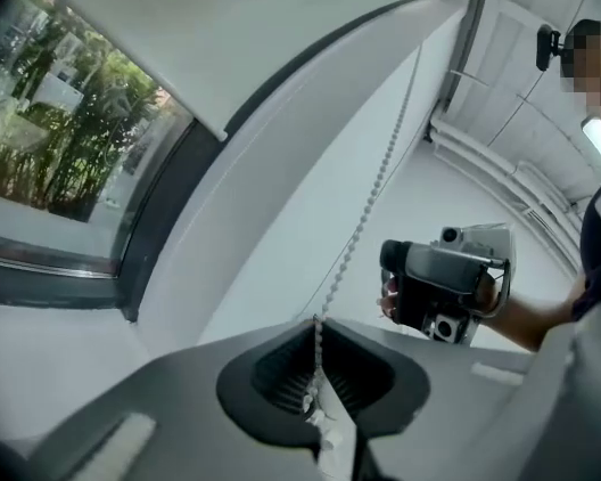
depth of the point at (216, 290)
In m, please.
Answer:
0.290 m
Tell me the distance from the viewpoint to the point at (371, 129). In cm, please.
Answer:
34.4 cm
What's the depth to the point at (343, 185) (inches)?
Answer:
16.4 in
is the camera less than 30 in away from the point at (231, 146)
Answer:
Yes
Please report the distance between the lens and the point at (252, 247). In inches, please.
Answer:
11.0 in
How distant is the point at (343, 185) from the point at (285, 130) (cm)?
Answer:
19.7 cm
